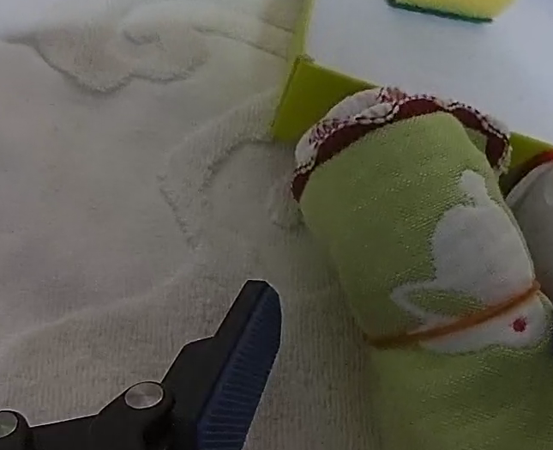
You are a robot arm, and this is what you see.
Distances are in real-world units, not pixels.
> Pixel (537, 220) and pixel (515, 96): distance?
around 70 mm
> I'm trying to figure out if pixel (43, 280) or pixel (189, 371) is closer to the camera. Which?
pixel (189, 371)
> How much distance separates the camera from pixel (515, 96)?
around 184 mm
> What's the distance from my viewpoint to pixel (399, 151)?
around 109 mm
> What distance separates pixel (129, 176) from the camera?
around 148 mm
